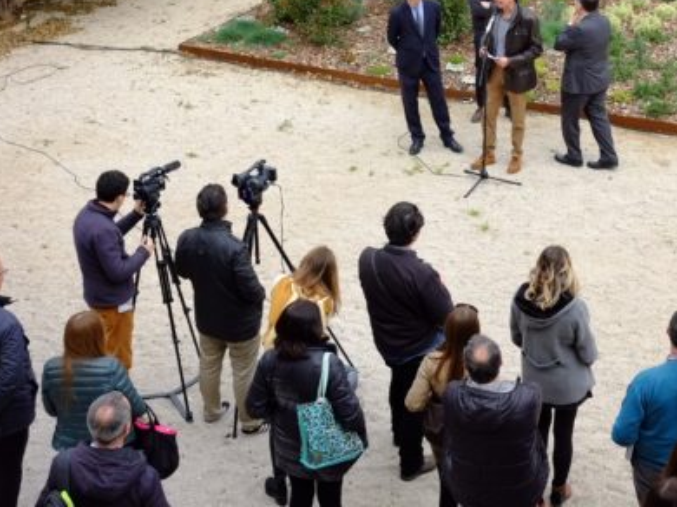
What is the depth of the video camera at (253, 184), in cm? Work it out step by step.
Opposite edges: (237, 194), (277, 171)
Real size ≈ 24.6 cm
Size in the image = √((277 − 237)² + (194 − 171)²) = 46 px
Focal length ≈ 1360 px
Depth = focal length × real size ÷ size in the image = 1360 × 24.6 ÷ 46 = 727.3 cm
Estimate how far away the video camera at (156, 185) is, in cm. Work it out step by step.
Opposite edges: (173, 160), (146, 213)
Real size ≈ 31.2 cm
Size in the image = √((173 − 146)² + (213 − 160)²) = 59 px
Depth = focal length × real size ÷ size in the image = 1360 × 31.2 ÷ 59 = 719.2 cm
